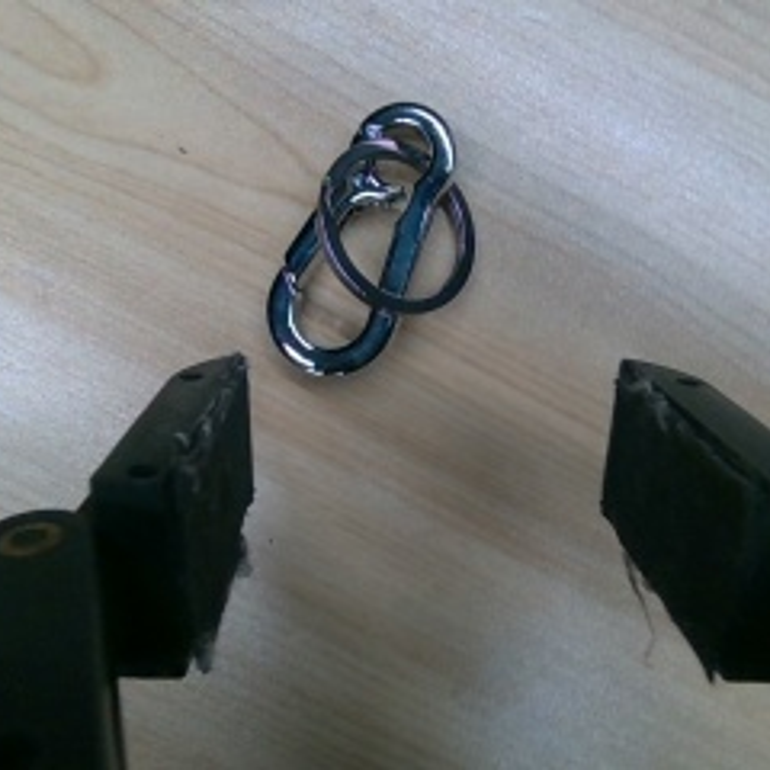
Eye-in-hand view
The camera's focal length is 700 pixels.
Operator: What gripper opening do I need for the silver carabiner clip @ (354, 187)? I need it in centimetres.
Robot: About 2.8 cm, judging by the image.
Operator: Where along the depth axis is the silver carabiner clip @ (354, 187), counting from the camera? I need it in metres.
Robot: Somewhere near 0.120 m.
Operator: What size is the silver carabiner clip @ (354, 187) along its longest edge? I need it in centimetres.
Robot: Around 4.7 cm, longest side.
